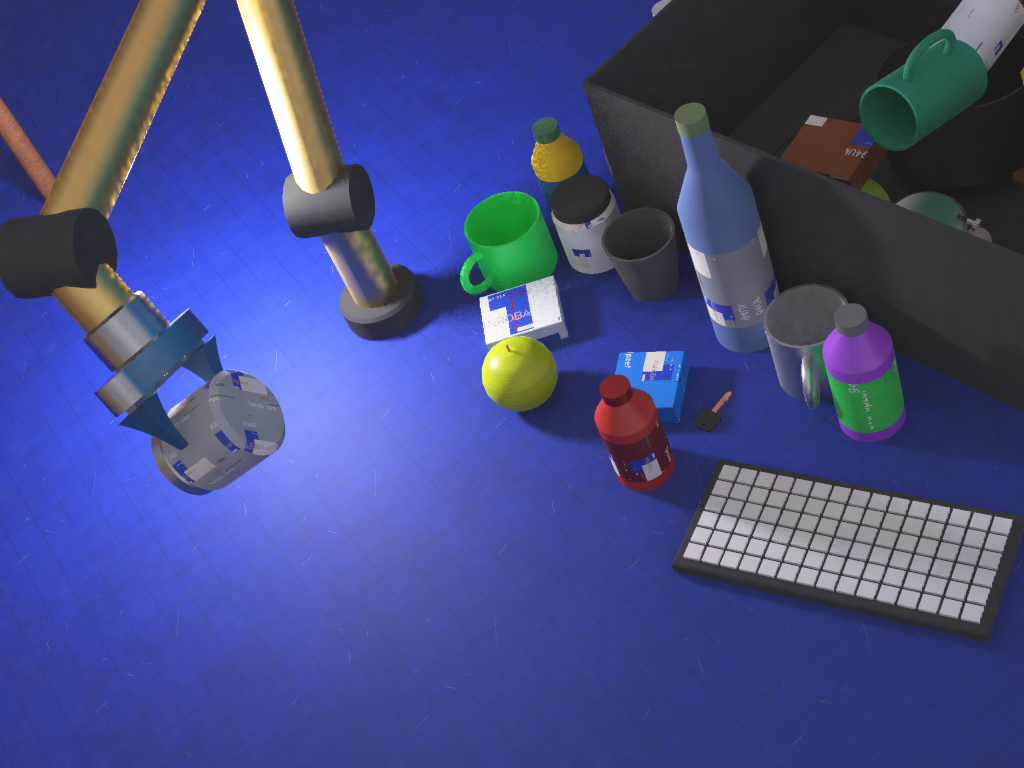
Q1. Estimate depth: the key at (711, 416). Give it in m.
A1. 1.69 m

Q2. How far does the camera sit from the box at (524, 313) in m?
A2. 1.83 m

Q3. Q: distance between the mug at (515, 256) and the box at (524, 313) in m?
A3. 0.07 m

